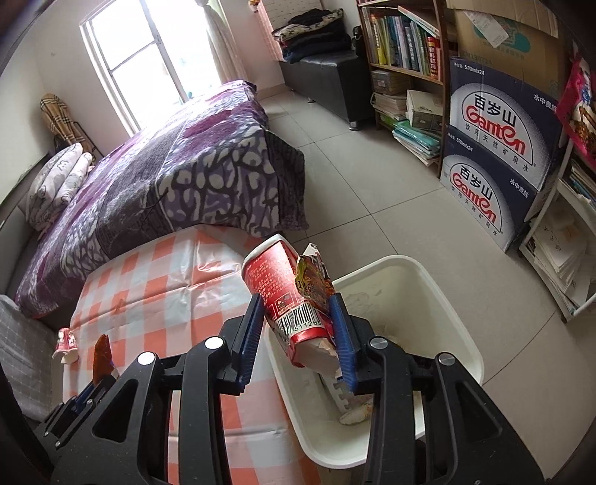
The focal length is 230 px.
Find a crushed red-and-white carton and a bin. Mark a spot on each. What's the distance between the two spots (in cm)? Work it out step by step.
Crushed red-and-white carton: at (298, 320), depth ≈ 10.2 cm
Bin: at (392, 292), depth ≈ 34.3 cm
Difference in the image plane ≈ 15.7 cm
Depth difference = 34.3 − 10.2 = 24.1 cm
Straight-line distance = √(difference in the image plane² + depth difference²) = √(15.7² + 24.1²) = 28.8 cm
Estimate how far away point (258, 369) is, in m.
0.25
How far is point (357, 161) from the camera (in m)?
0.90
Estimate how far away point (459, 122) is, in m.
0.49
